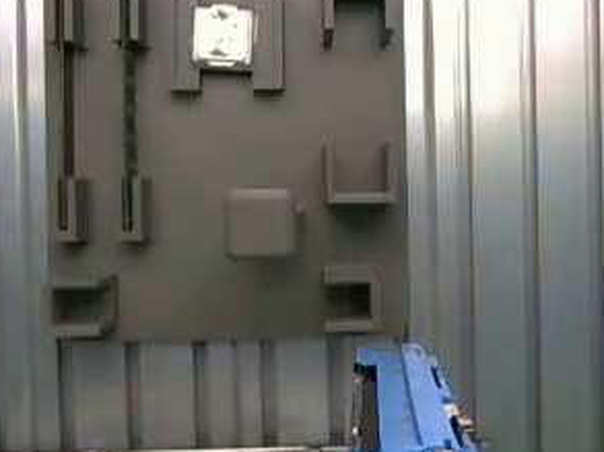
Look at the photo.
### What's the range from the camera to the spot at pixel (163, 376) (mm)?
Around 486 mm.

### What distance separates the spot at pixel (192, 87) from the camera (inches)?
About 18 in from the camera.

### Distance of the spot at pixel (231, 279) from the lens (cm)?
I'd estimate 48 cm.

